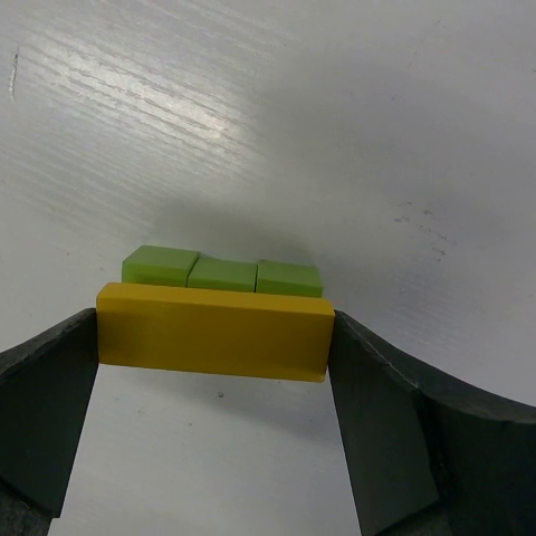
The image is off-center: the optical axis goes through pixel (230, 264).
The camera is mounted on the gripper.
Write the position of the yellow bar relative to the camera as x, y, z, in inches, using the axes x forward, y right, z down. -> (5.6, -0.8, 0.8)
